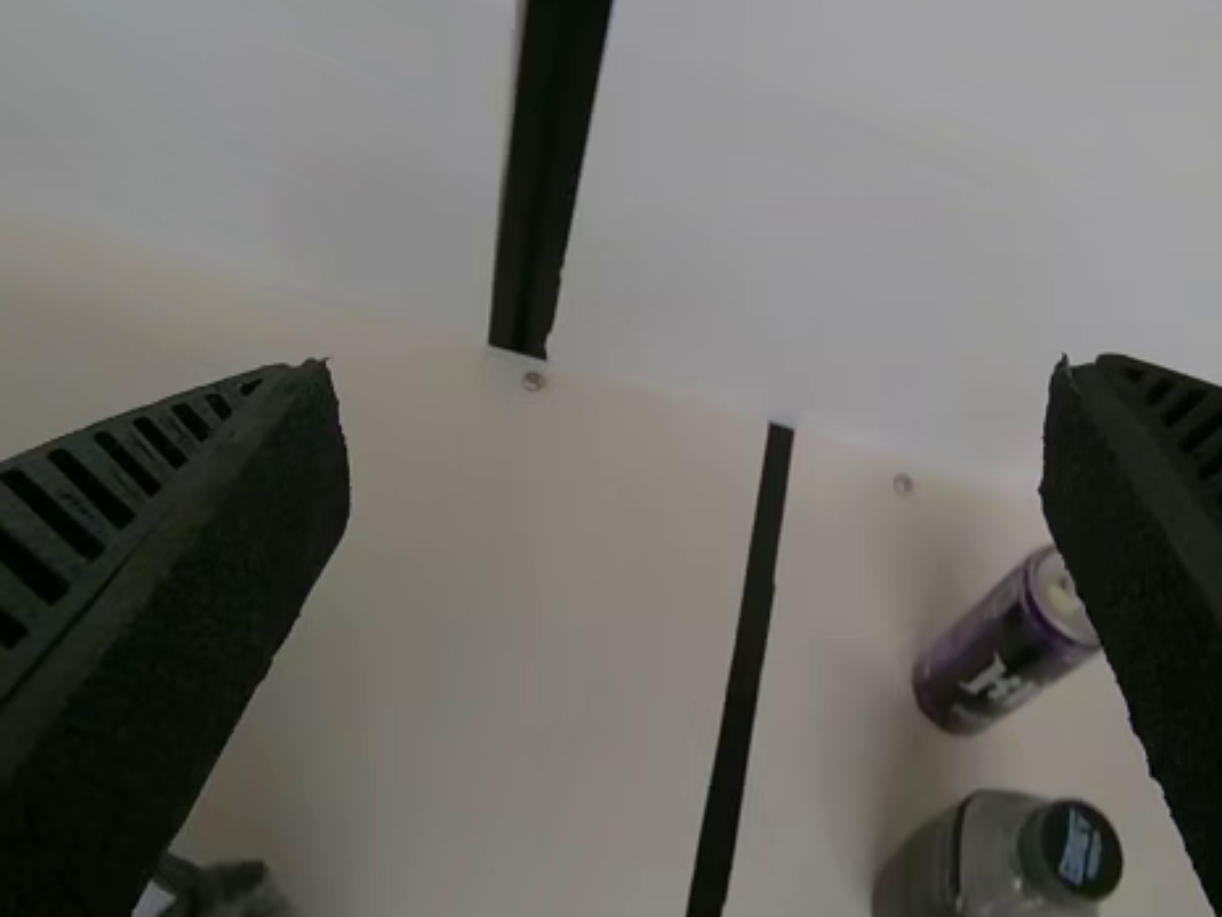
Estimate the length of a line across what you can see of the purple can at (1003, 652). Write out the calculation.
Physical span ≈ 5.3 cm
Edge pixels: (973, 606), (1031, 694)
Span in pixels = sqrt((1031 - 973)^2 + (694 - 606)^2) = 105 px
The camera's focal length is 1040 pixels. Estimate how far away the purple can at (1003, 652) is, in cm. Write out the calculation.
Depth = focal length * physical span / span in pixels = 1040 * 5.3 / 105 = 52.5 cm
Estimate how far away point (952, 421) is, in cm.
67.8
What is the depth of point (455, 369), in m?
0.665
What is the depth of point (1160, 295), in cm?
56.7
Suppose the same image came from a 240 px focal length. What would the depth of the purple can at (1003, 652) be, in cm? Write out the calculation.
Depth = focal length * physical span / span in pixels = 240 * 5.3 / 105 = 12.1 cm
